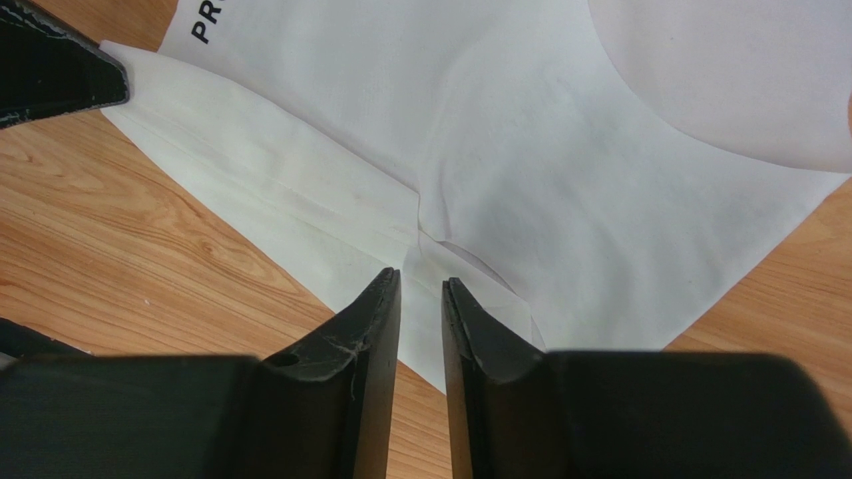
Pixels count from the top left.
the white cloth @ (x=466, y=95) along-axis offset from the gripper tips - 5.5 cm
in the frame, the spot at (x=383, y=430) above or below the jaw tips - Below
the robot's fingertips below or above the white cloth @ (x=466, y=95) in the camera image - Below
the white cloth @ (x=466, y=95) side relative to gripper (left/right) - Right
